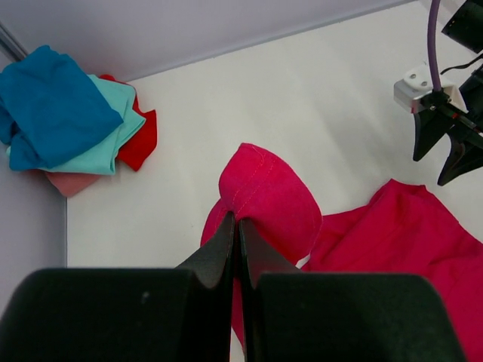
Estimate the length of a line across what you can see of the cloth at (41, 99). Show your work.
Actual span ~ 20.1 cm
Edges: (19, 61), (74, 157)
Span in pixels = sqrt((74 - 19)**2 + (157 - 61)**2) = 111 px
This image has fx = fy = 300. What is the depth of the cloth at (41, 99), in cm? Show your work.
Distance from the camera = focal length * actual span / span in pixels = 300 * 20.1 / 111 = 54.3 cm
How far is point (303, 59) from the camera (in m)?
0.69
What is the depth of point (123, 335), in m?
0.03
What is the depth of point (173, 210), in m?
0.55
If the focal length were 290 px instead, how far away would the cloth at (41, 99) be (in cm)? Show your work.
Distance from the camera = focal length * actual span / span in pixels = 290 * 20.1 / 111 = 52.5 cm
